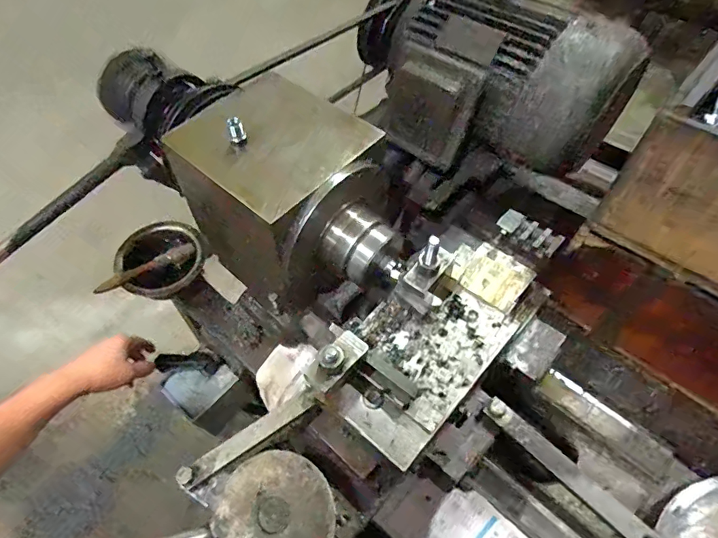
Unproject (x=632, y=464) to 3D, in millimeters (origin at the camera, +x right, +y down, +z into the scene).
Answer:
(255, 185, 459)

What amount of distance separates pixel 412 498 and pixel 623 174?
406 millimetres

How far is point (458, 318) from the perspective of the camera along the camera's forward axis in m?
0.45

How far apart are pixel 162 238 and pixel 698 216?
2.118 feet

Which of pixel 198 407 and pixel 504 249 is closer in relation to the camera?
pixel 504 249

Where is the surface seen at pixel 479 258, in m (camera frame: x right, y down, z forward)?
(0.134, -0.012, 0.537)

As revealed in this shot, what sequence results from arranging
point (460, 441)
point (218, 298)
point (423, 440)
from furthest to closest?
1. point (218, 298)
2. point (460, 441)
3. point (423, 440)

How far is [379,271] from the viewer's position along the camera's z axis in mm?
453

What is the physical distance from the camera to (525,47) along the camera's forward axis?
0.59 meters

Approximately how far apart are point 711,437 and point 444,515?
0.33 m

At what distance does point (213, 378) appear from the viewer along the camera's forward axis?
67.8 cm

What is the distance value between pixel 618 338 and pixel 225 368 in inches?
21.05

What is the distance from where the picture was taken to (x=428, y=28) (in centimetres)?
63.8

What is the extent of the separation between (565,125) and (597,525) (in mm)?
431

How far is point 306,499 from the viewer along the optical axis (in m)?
0.38

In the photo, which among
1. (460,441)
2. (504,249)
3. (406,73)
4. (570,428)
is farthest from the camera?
(406,73)

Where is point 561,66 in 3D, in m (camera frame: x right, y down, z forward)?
(0.240, -0.244, 0.572)

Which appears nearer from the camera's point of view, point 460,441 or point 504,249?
point 460,441

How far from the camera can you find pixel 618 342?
61.0cm

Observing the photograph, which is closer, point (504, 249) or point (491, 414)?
point (491, 414)

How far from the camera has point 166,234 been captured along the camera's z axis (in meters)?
0.67

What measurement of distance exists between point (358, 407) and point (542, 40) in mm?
489

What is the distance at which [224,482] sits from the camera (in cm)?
39.0
